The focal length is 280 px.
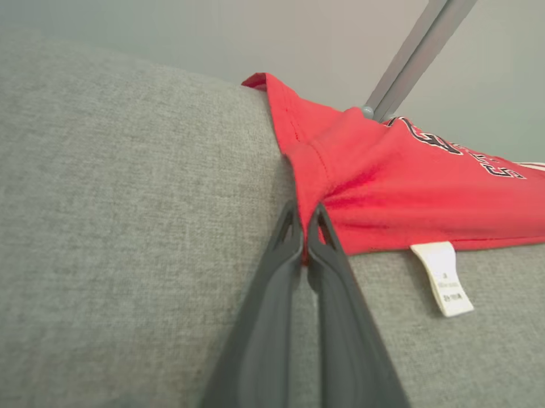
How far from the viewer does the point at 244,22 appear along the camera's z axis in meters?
0.39

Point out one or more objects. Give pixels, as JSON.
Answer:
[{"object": "label", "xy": [443, 277]}, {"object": "garment", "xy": [415, 193]}]

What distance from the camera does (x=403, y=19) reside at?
0.40 meters

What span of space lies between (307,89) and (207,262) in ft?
1.53

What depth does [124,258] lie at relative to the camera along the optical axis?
67mm

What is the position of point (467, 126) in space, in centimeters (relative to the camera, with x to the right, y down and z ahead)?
(43.2, -17.2, 57.1)

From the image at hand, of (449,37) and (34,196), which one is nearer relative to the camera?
(34,196)

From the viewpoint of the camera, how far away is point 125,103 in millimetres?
101

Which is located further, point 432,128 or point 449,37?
point 432,128

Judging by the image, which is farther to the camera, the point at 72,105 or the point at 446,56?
the point at 446,56

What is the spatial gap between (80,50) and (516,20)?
1.998 feet

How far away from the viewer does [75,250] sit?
66mm

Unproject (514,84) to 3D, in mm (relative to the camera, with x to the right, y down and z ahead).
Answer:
(479, -238, 493)

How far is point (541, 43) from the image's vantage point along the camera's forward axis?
43.1 cm

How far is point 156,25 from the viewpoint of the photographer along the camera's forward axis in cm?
38.0

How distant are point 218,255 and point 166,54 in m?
0.43

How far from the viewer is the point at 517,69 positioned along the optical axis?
47.0cm

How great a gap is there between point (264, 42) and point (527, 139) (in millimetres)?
668
